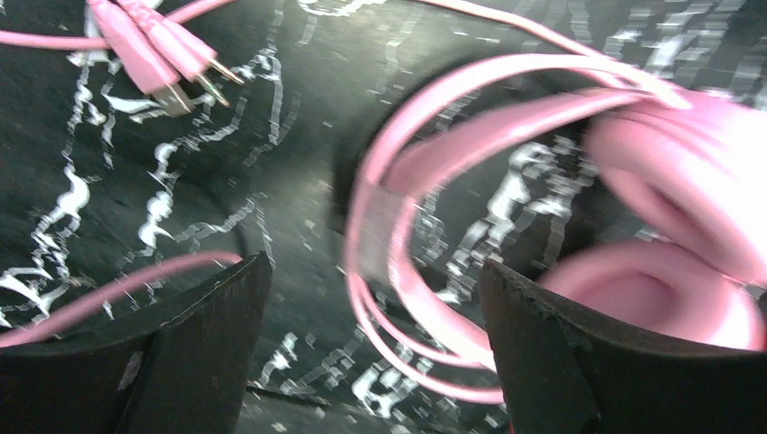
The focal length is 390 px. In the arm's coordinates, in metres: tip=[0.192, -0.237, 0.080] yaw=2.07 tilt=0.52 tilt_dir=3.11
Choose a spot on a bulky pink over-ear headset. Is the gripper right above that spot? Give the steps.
Bulky pink over-ear headset: at (672, 153)
Where the gripper would land: (350, 230)
Error right in the image ≈ 0.139 m
Error up in the image ≈ 0.036 m
Image right, in the arm's axes = (cos(yaw), sin(yaw)) = (cos(2.07), sin(2.07)) = (-0.479, 0.878)
Image up, in the arm's axes = (-sin(yaw), cos(yaw)) = (-0.878, -0.479)
Move = error right × image right + error up × image up = 0.139 × (-0.479, 0.878) + 0.036 × (-0.878, -0.479) = (-0.098, 0.105) m
New position = tip + move = (0.192, -0.237) + (-0.098, 0.105) = (0.094, -0.132) m
Distance to move = √((-0.098)² + 0.105²) = 0.144 m
Lined up (within 0.02 m)? 0.144 ≥ 0.02, so no
